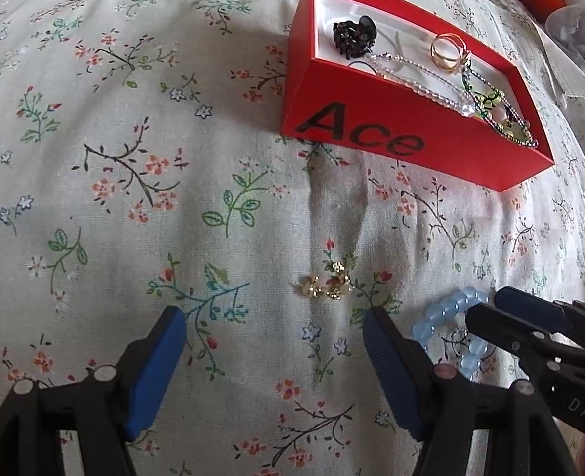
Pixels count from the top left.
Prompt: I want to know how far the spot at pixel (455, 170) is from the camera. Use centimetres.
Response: 17.5 centimetres

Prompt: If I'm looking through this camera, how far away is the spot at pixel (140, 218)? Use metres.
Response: 0.126 metres

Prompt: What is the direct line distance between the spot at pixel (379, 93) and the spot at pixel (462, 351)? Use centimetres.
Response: 14.4 centimetres

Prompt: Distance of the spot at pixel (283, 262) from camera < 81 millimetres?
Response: Nope

